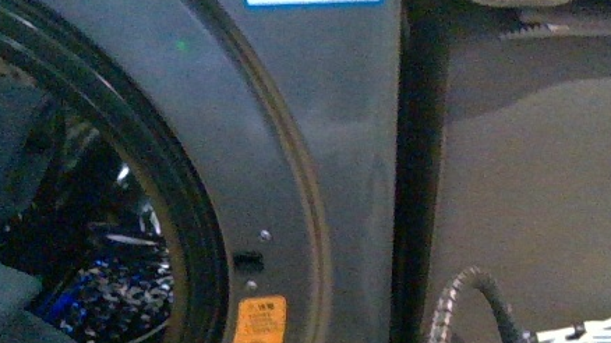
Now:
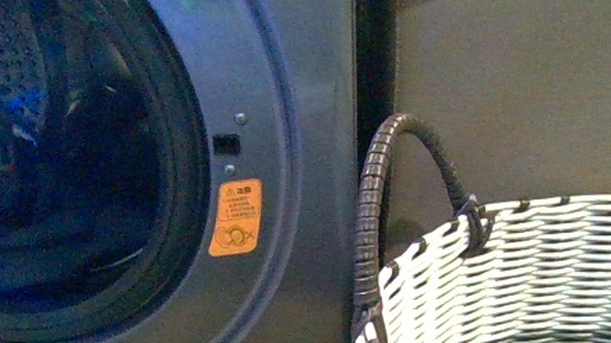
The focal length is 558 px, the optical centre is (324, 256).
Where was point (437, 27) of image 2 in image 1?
[489, 141]
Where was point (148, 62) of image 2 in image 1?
[162, 178]
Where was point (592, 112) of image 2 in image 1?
out of view
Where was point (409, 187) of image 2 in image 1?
hidden
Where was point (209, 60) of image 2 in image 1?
[232, 180]
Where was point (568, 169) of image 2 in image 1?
out of view
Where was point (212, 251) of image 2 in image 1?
out of view
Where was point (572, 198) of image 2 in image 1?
out of view
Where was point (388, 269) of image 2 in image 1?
out of view
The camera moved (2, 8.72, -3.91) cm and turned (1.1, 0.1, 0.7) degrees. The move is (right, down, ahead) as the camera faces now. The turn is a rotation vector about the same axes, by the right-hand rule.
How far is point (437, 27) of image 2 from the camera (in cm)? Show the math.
Match in image 1: (489, 141)
Lens distortion: small
Corrected for the turn = (489, 141) rotated by (-1.1, -0.1, -0.7) degrees = (486, 150)
Disparity in y = 150 - 27 = 123 px
Pixels from centre = 150 - 256 = -106 px
Depth = (focal length * move down - pixels from centre * move ahead) / disparity = (558 * 8.72 - (-106) * (-3.91)) / 123 = (4865.76 - 414.46) / 123 = 4451.3 / 123 = 36.2 cm
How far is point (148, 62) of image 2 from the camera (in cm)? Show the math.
Match in image 1: (162, 178)
Lens distortion: small
Corrected for the turn = (162, 178) rotated by (-1.1, -0.1, -0.7) degrees = (160, 191)
Disparity in y = 191 - 62 = 129 px
Pixels from centre = 191 - 256 = -65 px
Depth = (focal length * move down - pixels from centre * move ahead) / disparity = (558 * 8.72 - (-65) * (-3.91)) / 129 = (4865.76 - 254.15) / 129 = 4611.61 / 129 = 35.7 cm
